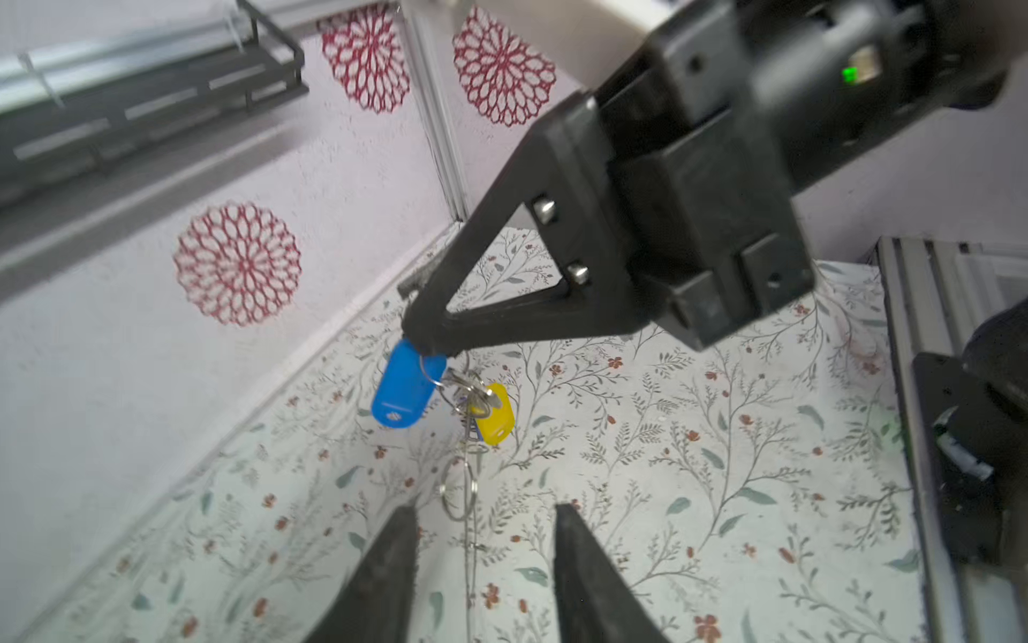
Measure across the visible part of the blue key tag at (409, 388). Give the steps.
Real size: about 2.1 cm
Opposite edges: (383, 376), (430, 398)
Apparent size = sqrt((430 - 383)^2 + (398 - 376)^2) = 52 px
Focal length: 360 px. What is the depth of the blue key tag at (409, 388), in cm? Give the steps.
Depth = focal length * real size / apparent size = 360 * 2.1 / 52 = 14.5 cm
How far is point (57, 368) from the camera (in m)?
0.404
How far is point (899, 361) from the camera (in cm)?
37.5
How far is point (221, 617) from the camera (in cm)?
35.6
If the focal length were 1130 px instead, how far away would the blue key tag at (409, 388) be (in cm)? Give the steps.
Depth = focal length * real size / apparent size = 1130 * 2.1 / 52 = 45.6 cm
